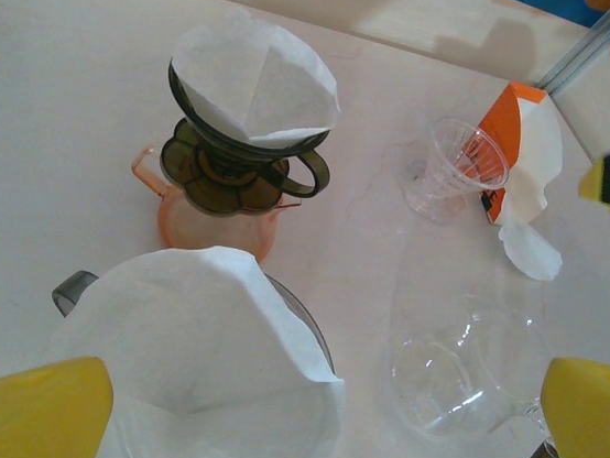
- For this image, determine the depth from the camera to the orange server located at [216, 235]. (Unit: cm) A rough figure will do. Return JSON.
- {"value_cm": 38}
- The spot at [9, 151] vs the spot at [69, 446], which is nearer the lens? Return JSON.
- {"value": "spot at [69, 446]"}
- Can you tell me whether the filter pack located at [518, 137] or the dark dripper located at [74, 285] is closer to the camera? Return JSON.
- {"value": "dark dripper"}
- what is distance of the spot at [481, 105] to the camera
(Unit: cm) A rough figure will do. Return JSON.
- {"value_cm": 72}
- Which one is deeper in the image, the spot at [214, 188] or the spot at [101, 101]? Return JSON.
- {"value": "spot at [101, 101]"}
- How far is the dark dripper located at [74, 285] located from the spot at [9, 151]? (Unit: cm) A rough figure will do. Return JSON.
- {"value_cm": 27}
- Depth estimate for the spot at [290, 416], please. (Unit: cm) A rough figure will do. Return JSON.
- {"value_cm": 18}
